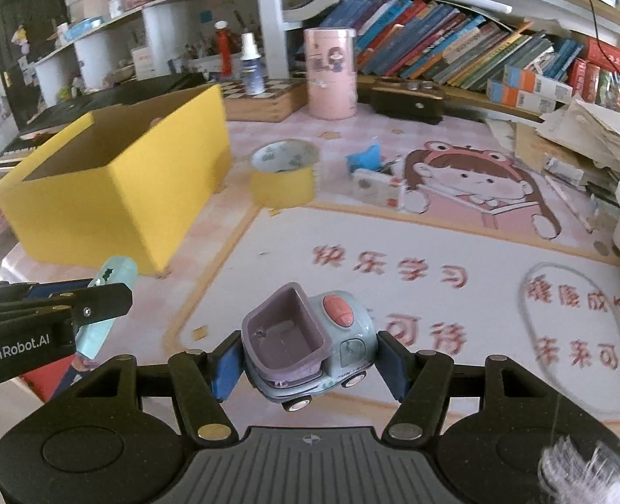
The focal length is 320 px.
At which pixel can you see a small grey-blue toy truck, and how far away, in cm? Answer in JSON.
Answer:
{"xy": [308, 345], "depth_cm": 11.5}

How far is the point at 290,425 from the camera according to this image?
0.181m

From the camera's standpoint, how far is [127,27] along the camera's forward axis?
882mm

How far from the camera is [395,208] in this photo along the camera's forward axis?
0.328 metres

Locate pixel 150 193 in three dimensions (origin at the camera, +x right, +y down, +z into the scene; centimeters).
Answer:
(-13.7, -5.1, 25.4)

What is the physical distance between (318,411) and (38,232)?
33.9 centimetres

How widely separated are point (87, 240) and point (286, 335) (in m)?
0.251

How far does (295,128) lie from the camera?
0.506m

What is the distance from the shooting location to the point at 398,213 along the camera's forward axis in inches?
12.77

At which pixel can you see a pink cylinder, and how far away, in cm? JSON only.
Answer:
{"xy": [330, 73], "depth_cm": 46.9}

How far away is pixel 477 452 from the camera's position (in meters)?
0.046

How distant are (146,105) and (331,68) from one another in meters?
0.288

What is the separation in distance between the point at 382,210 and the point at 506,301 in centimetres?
15.5

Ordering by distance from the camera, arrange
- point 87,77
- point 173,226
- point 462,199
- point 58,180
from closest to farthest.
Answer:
point 58,180
point 173,226
point 462,199
point 87,77

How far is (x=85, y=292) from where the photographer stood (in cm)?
13.0

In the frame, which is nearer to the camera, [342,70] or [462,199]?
[462,199]

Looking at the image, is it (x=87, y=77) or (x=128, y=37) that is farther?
(x=128, y=37)

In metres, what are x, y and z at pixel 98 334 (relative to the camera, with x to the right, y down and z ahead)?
(-0.115, 0.045, 0.147)

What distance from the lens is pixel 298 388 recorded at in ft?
0.360

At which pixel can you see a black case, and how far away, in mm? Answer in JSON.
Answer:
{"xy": [408, 97], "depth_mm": 492}

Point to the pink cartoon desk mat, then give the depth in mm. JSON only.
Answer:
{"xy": [408, 254], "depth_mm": 281}
